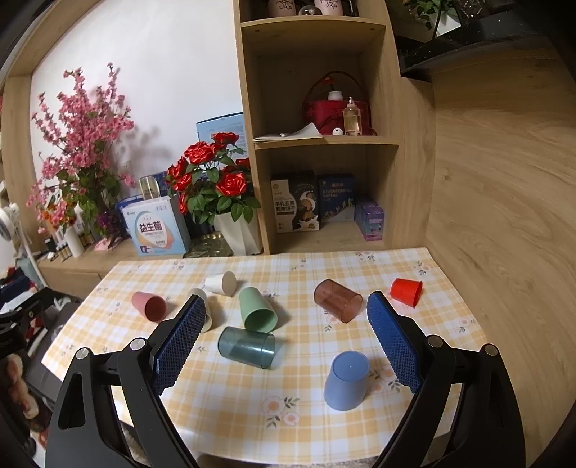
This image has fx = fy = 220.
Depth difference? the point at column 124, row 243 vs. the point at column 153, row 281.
36.6 centimetres

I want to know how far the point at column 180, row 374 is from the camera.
34.9 centimetres

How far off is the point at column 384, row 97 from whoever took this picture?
53.8 centimetres

